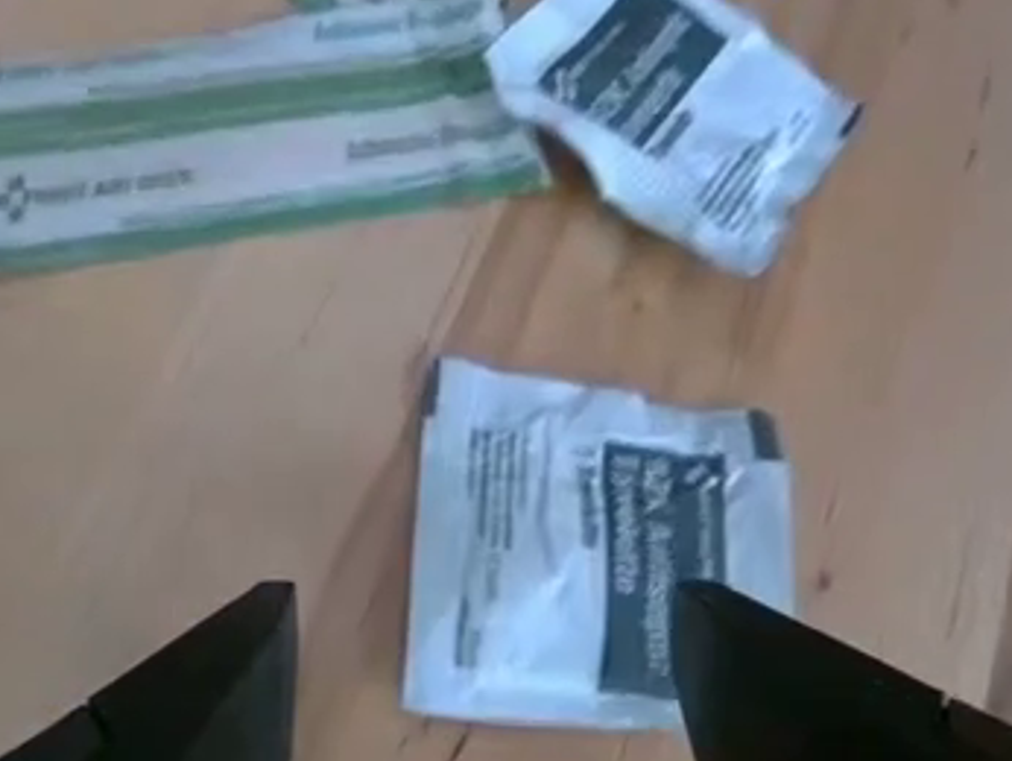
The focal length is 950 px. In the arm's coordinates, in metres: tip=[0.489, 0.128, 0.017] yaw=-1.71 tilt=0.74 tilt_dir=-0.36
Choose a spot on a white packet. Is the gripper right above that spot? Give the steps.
White packet: pixel (598, 548)
Going straight down, the gripper lands at: (465, 640)
Offset right in the image: about 0.019 m
Offset up in the image: about 0.014 m
Image right, in the arm's axes = (cos(yaw), sin(yaw)) = (cos(-1.71), sin(-1.71)) = (-0.139, -0.990)
Image up, in the arm's axes = (-sin(yaw), cos(yaw)) = (0.990, -0.139)
Move = offset right * image right + offset up * image up = 0.019 * (-0.139, -0.990) + 0.014 * (0.990, -0.139) = (0.011, -0.021) m
Goal = tip + move = (0.489, 0.128) + (0.011, -0.021) = (0.500, 0.107) m
Length of the move = sqrt(0.011^2 + (-0.021)^2) = 0.024 m
Lined up (within 0.02 m)? 0.024 >= 0.02, so no
